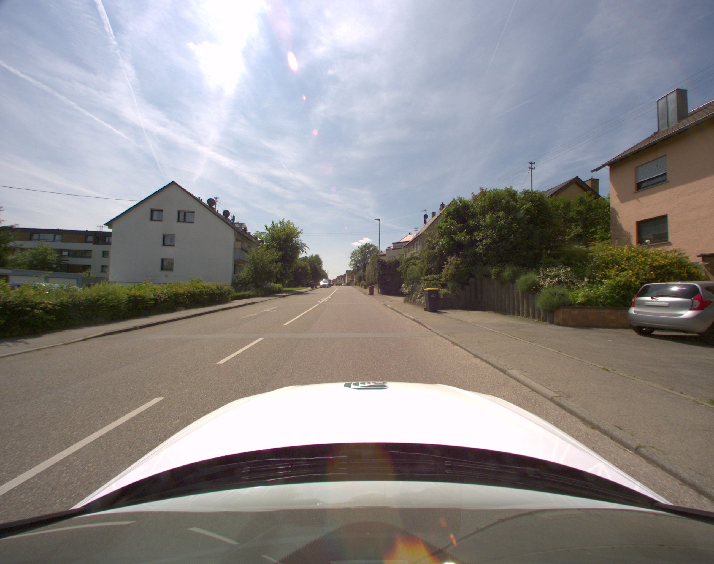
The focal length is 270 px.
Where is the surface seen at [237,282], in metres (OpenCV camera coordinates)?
(-12.46, 0.25, 26.80)

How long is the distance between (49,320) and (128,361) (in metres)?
4.81

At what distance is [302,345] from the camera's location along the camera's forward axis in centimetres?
658

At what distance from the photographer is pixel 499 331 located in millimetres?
7343

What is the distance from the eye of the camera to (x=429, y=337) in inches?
289

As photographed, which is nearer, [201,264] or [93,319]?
[93,319]

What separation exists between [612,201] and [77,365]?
22.4 m

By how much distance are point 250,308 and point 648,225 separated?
824 inches

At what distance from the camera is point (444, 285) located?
49.6 ft

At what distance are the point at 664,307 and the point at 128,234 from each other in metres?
39.3

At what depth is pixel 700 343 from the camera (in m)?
6.27

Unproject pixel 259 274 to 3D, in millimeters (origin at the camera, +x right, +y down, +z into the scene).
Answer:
(-10045, -602, 26061)

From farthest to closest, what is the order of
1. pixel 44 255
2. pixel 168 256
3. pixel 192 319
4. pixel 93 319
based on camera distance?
pixel 44 255 → pixel 168 256 → pixel 192 319 → pixel 93 319

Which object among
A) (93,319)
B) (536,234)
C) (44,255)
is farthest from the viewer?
(44,255)

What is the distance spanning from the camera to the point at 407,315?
37.0ft

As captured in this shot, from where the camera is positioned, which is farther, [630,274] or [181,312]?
[181,312]

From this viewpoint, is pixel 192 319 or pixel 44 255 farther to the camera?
pixel 44 255

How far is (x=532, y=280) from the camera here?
1006 cm

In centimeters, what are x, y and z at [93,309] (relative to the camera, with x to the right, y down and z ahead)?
(-897, 95, 893)

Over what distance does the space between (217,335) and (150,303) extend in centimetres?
568

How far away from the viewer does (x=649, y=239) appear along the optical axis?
13.1 meters

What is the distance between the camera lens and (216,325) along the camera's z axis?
957 cm

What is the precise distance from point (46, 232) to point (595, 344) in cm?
8050
